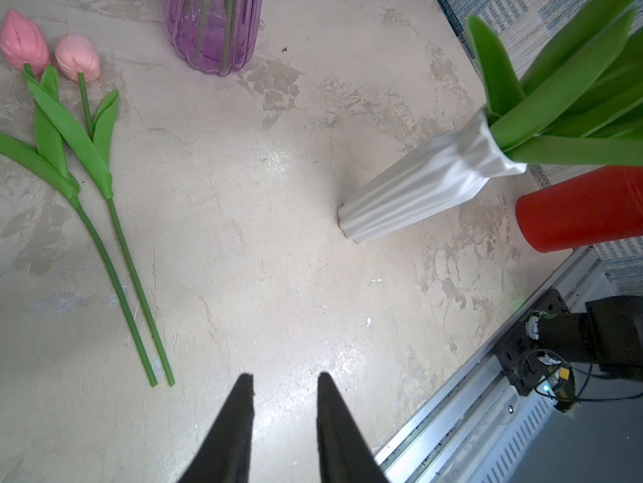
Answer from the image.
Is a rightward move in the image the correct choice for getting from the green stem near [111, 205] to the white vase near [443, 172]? yes
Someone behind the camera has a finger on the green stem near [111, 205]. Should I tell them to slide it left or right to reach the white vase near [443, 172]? right
